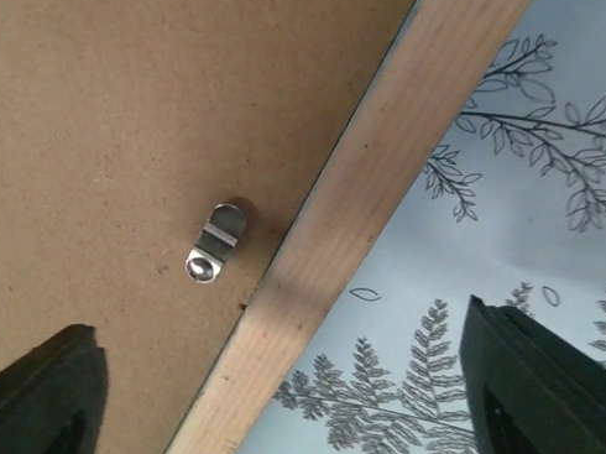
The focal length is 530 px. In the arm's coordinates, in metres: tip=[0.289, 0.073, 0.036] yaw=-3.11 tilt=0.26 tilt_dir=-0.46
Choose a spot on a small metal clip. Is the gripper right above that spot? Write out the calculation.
Small metal clip: pixel (226, 224)
Going straight down, the gripper lands at: (295, 315)
Gap right in the image ~ -0.017 m
Gap up in the image ~ 0.015 m
Image right, in the arm's axes = (cos(yaw), sin(yaw)) = (cos(-3.11), sin(-3.11)) = (-1.000, -0.032)
Image up, in the arm's axes = (-sin(yaw), cos(yaw)) = (0.032, -1.000)
Move = gap right * image right + gap up * image up = -0.017 * (-1.000, -0.032) + 0.015 * (0.032, -1.000) = (0.017, -0.014) m
Goal = tip + move = (0.289, 0.073) + (0.017, -0.014) = (0.306, 0.059) m
Distance to move = sqrt(0.017**2 + (-0.014)**2) = 0.022 m
Lined up (within 0.02 m)? 0.022 >= 0.02, so no
